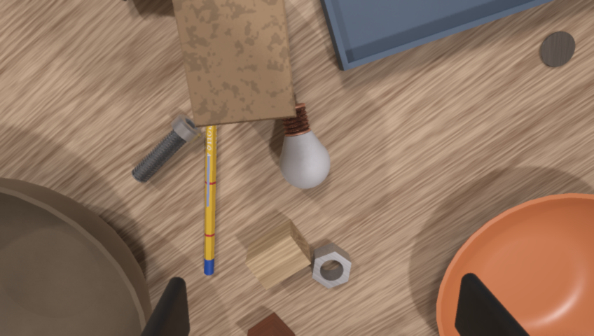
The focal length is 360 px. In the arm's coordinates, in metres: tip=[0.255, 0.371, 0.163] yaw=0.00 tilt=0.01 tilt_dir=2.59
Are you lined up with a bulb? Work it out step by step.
Bulb: at (302, 152)
Going straight down, the gripper lands at: (305, 173)
Offset right in the picture ≈ -0.001 m
Offset up in the picture ≈ 0.012 m
Picture right, in the arm's axes = (cos(yaw), sin(yaw)) = (cos(0.00), sin(0.00)) = (1.000, 0.000)
Picture up, in the arm's axes = (-sin(yaw), cos(yaw)) = (0.000, 1.000)
Move = offset right × picture right + offset up × picture up = -0.001 × (1.000, 0.000) + 0.012 × (0.000, 1.000) = (-0.001, 0.012) m
New position = tip + move = (0.255, 0.371) + (-0.001, 0.012) = (0.254, 0.383) m
Length of the move = √((-0.001)² + 0.012²) = 0.012 m
Lined up (within 0.02 m)? 0.012 < 0.02, so yes
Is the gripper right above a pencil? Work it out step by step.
Pencil: at (210, 199)
Going straight down, the gripper lands at: (305, 173)
Offset right in the picture ≈ -0.063 m
Offset up in the picture ≈ -0.026 m
Picture right, in the arm's axes = (cos(yaw), sin(yaw)) = (cos(0.00), sin(0.00)) = (1.000, 0.000)
Picture up, in the arm's axes = (-sin(yaw), cos(yaw)) = (0.000, 1.000)
Move = offset right × picture right + offset up × picture up = -0.063 × (1.000, 0.000) + (-0.026) × (0.000, 1.000) = (-0.063, -0.026) m
New position = tip + move = (0.255, 0.371) + (-0.063, -0.026) = (0.192, 0.345) m
Length of the move = √((-0.063)² + (-0.026)²) = 0.068 m
Lined up (within 0.02 m)? 0.068 ≥ 0.02, so no
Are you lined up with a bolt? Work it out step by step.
Bolt: at (166, 148)
Going straight down, the gripper lands at: (305, 173)
Offset right in the picture ≈ -0.086 m
Offset up in the picture ≈ 0.011 m
Picture right, in the arm's axes = (cos(yaw), sin(yaw)) = (cos(0.00), sin(0.00)) = (1.000, 0.000)
Picture up, in the arm's axes = (-sin(yaw), cos(yaw)) = (0.000, 1.000)
Move = offset right × picture right + offset up × picture up = -0.086 × (1.000, 0.000) + 0.011 × (0.000, 1.000) = (-0.086, 0.011) m
New position = tip + move = (0.255, 0.371) + (-0.086, 0.011) = (0.169, 0.382) m
Length of the move = √((-0.086)² + 0.011²) = 0.087 m
Lined up (within 0.02 m)? 0.087 ≥ 0.02, so no
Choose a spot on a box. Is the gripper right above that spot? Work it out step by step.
Box: at (236, 60)
Going straight down, the gripper lands at: (305, 173)
Offset right in the picture ≈ -0.029 m
Offset up in the picture ≈ 0.064 m
Picture right, in the arm's axes = (cos(yaw), sin(yaw)) = (cos(0.00), sin(0.00)) = (1.000, 0.000)
Picture up, in the arm's axes = (-sin(yaw), cos(yaw)) = (0.000, 1.000)
Move = offset right × picture right + offset up × picture up = -0.029 × (1.000, 0.000) + 0.064 × (0.000, 1.000) = (-0.029, 0.064) m
New position = tip + move = (0.255, 0.371) + (-0.029, 0.064) = (0.226, 0.435) m
Length of the move = √((-0.029)² + 0.064²) = 0.070 m
Lined up (within 0.02 m)? 0.070 ≥ 0.02, so no
